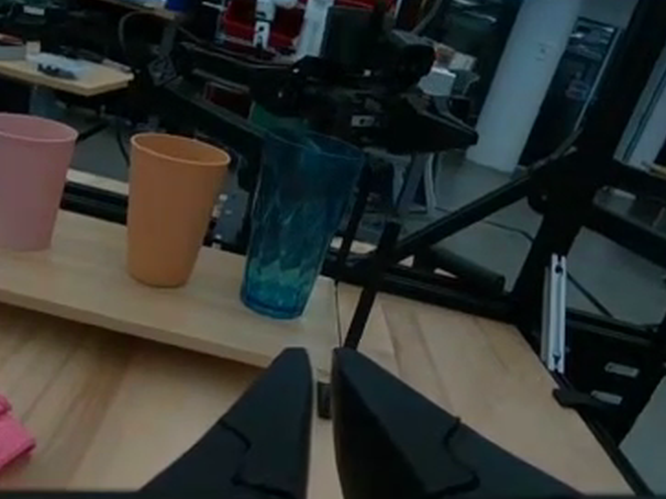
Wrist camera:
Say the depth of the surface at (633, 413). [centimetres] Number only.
85.9
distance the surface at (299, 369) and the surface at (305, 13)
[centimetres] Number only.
232.6
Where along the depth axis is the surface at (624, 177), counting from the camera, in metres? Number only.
0.798
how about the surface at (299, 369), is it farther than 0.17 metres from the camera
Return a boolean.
False
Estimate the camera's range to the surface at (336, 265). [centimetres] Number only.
78.1
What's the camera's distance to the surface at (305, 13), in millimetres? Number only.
2241
